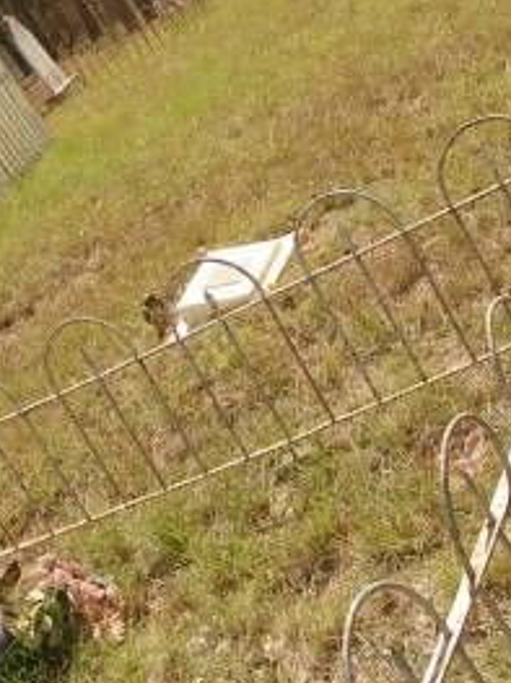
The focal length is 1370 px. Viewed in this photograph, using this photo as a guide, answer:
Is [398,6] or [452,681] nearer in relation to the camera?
[452,681]

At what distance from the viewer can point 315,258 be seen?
7.21 m

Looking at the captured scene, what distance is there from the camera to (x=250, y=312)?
6.66m

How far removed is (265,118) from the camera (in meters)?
9.97

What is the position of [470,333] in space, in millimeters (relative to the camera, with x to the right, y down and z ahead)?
(849, -31, 5413)

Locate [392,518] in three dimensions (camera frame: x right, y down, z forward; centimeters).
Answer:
(44, 57, 447)

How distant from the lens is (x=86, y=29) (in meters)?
26.5

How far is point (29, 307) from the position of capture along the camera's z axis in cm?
957

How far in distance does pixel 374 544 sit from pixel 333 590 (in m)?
0.20

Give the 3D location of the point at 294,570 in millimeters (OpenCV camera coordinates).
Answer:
(129, 754, 4589)

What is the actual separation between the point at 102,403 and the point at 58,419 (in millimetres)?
298

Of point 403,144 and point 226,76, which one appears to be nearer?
point 403,144

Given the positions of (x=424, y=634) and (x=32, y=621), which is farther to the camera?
(x=32, y=621)

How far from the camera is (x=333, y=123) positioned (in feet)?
28.9

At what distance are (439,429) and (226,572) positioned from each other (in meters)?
0.90

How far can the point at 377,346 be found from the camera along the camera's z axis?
572cm

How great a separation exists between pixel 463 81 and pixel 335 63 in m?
2.28

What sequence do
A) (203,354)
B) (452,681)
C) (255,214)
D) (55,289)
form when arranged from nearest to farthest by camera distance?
1. (452,681)
2. (203,354)
3. (255,214)
4. (55,289)

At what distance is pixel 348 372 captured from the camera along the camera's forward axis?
5.68 meters

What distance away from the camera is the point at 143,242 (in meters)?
9.05

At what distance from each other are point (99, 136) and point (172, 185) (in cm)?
404

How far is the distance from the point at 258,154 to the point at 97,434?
3235 millimetres

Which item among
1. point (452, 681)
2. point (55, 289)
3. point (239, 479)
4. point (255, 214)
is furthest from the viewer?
point (55, 289)
